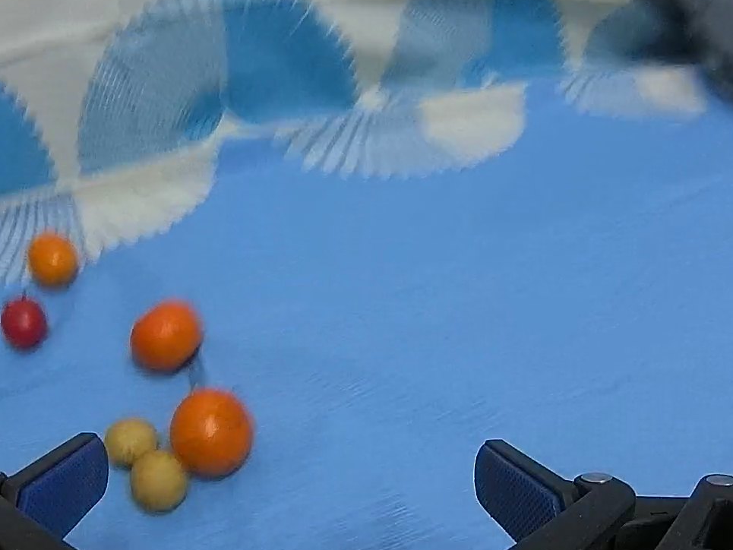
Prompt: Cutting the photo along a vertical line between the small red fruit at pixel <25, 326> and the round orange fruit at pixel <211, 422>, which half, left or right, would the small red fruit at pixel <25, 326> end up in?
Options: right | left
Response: left

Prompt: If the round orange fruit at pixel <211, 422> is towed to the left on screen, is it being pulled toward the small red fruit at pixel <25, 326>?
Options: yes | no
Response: yes

